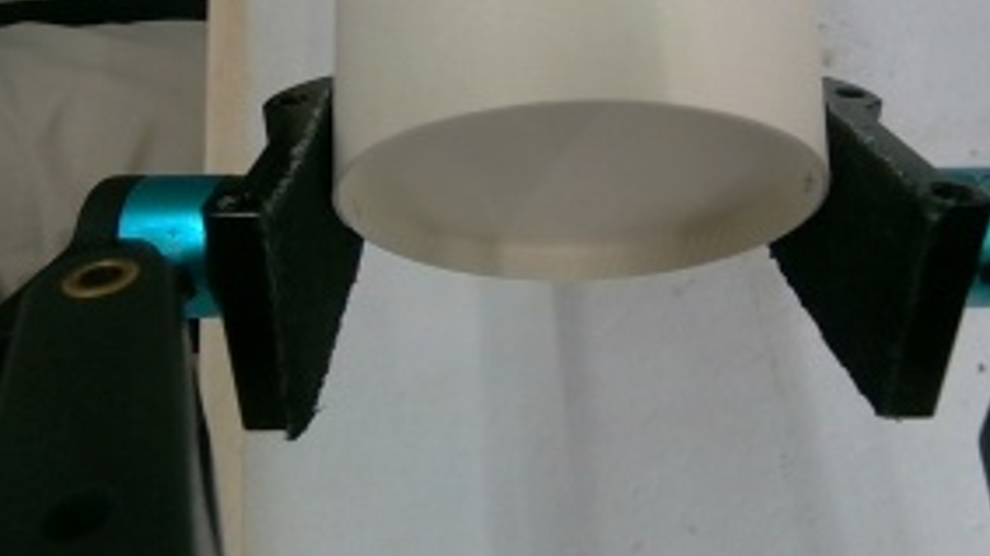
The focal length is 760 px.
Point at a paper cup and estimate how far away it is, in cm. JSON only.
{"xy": [578, 92], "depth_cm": 6.1}
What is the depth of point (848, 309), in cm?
8.6
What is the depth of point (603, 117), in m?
0.064
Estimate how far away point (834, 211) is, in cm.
8.8
